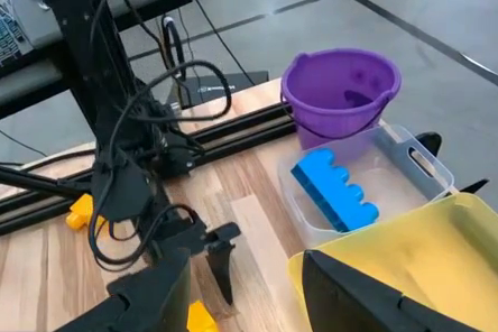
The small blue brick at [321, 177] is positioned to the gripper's right.
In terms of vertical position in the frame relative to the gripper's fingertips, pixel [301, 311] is further down.
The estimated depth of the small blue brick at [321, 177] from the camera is 52 centimetres.
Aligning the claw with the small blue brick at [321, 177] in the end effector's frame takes 14 centimetres right and 10 centimetres down.
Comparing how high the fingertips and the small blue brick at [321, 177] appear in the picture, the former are lower.
